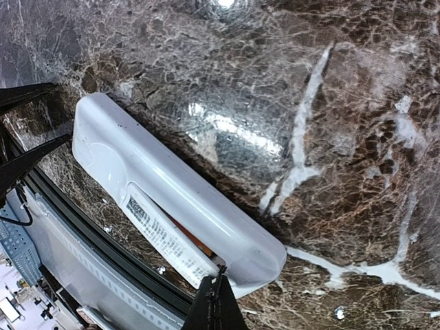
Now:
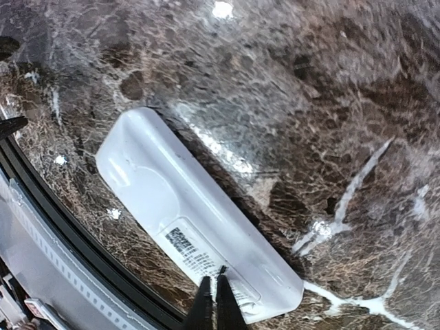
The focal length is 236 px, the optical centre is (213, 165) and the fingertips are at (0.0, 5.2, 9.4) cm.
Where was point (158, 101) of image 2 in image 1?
[107, 87]
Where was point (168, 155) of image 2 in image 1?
[110, 126]
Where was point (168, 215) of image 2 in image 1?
[122, 184]
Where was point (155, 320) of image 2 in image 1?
[170, 305]
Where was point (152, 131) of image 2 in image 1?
[97, 112]
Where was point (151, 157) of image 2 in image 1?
[99, 132]
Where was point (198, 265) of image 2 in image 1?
[156, 235]
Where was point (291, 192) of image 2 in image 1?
[234, 140]
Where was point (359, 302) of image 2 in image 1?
[364, 269]
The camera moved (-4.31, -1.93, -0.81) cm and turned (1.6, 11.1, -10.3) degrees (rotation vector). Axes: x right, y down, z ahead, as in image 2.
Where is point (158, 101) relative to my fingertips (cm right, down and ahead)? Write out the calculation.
Match in image 1: (107, 87)
Lens distortion: too large to triangulate
Estimated depth ≈ 11.2 cm
Right of the camera ≈ -2.7 cm
Down from the camera ≈ -3.2 cm
Offset = (right, down, depth) - fingertips = (-2.7, -3.2, 11.2) - (0.0, 5.2, 9.4) = (-2.7, -8.4, 1.8) cm
Between the fingers? no
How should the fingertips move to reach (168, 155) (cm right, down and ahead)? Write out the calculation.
Match in image 1: (110, 126)
Lens distortion: small
Corrected for the turn = (110, 126) rotated by (-1.6, -11.1, 10.3) degrees = (60, 105)
Parallax in x = 60 - 168 = -108 px
Pixels from centre = 60 - 213 = -153 px
Depth = (focal length * move right - pixels from centre * move ahead) / parallax = (236 * (-4.31) - (-153) * (-0.81)) / (-108) = (-1017.16 - 123.93) / (-108) = -1141.09 / (-108) = 10.6 cm
Right of the camera = (x - centre x) * depth / focal length = (168 - 213) * 10.6 / 236 = -2.0 cm
Down from the camera = (y - centre y) * depth / focal length = (155 - 165) * 10.6 / 236 = -0.4 cm
Offset = (right, down, depth) - fingertips = (-2.0, -0.4, 10.6) - (0.0, 5.2, 9.4) = (-2.0, -5.6, 1.2) cm
Between the fingers? no
